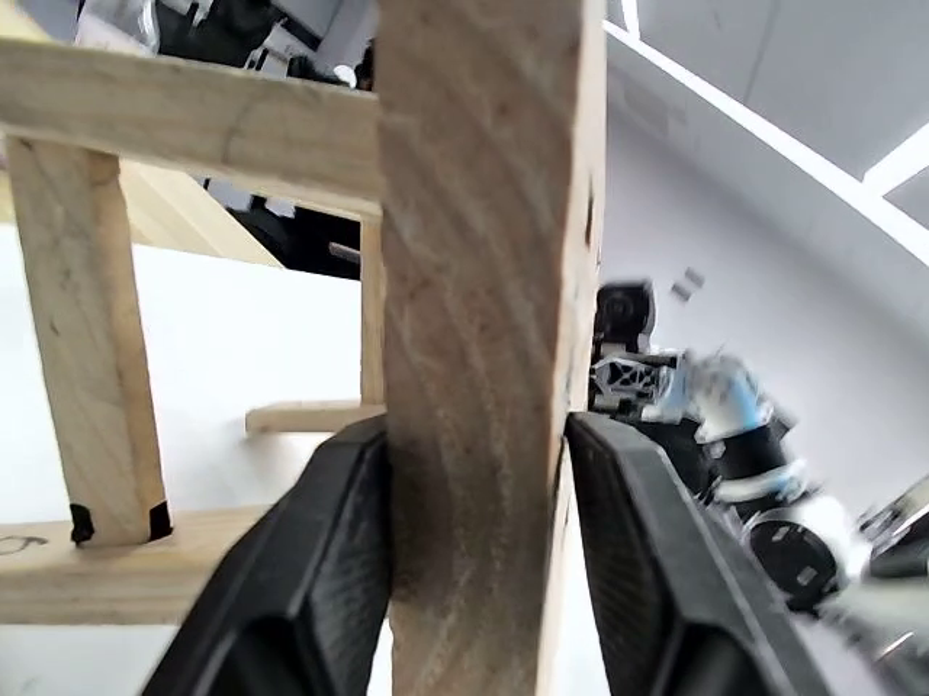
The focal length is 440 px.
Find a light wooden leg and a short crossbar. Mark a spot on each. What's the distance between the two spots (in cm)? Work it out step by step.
Light wooden leg: pixel (173, 116), depth ≈ 9.0 cm
Short crossbar: pixel (73, 332), depth ≈ 10.8 cm
Gap in the image plane ≈ 5.6 cm
Depth gap = 10.8 - 9.0 = 1.8 cm
Distance = √(gap in the image plane² + depth gap²) = √(5.6² + 1.8²) = 5.9 cm
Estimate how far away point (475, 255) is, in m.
0.071
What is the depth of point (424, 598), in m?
0.082
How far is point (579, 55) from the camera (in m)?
0.064
